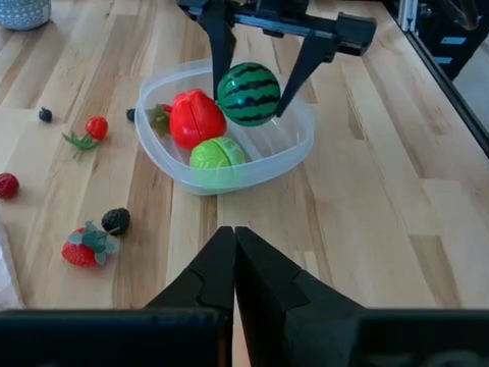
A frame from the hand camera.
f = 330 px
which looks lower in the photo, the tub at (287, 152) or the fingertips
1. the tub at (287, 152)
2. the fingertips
2

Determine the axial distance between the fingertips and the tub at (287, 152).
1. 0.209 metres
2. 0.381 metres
1

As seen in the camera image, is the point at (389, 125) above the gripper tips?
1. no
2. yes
2

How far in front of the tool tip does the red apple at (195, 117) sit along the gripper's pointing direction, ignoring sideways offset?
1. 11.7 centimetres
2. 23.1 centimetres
2

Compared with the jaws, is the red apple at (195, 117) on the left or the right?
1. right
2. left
2

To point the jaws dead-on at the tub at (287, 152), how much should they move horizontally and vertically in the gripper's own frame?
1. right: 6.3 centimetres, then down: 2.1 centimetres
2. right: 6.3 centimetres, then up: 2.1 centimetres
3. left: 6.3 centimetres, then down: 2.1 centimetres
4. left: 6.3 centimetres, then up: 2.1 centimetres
1

